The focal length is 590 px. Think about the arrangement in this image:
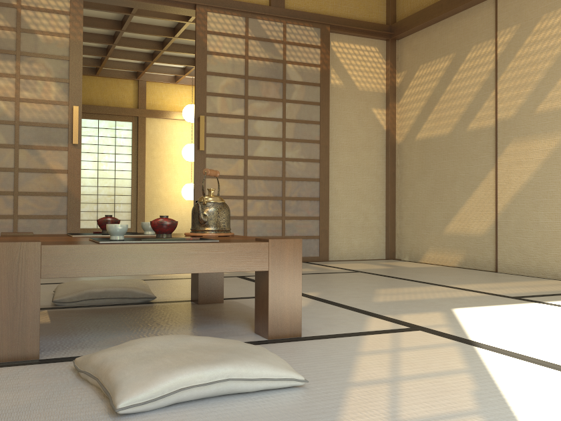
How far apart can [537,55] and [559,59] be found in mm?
209

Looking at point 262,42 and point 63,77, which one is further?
point 262,42

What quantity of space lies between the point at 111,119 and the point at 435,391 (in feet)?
32.9

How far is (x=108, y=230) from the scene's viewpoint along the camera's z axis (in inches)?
79.5

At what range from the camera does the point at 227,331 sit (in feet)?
7.27

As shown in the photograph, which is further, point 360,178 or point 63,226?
point 360,178

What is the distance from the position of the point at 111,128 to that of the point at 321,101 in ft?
20.1

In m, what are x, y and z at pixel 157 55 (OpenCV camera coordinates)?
(-1.92, -2.42, 9.19)

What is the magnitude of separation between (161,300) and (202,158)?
232cm

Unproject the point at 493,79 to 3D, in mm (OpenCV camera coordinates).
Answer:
(1734, -1062, 4815)

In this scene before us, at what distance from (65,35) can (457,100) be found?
3333mm

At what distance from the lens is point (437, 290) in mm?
3478

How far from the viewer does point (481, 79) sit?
494cm

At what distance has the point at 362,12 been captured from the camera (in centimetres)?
593

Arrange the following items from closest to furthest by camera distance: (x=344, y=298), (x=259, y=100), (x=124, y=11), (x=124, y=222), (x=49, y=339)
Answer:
(x=49, y=339)
(x=344, y=298)
(x=259, y=100)
(x=124, y=11)
(x=124, y=222)

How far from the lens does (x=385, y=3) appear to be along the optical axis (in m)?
6.04

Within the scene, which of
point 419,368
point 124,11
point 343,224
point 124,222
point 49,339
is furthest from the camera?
point 124,222

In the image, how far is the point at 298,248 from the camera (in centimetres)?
212

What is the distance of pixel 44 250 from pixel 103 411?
649 mm

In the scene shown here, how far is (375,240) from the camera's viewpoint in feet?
19.6

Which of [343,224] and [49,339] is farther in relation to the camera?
[343,224]

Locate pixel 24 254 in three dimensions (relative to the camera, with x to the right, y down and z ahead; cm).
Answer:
(-76, 13, 175)

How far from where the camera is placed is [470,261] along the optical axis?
5.05 metres
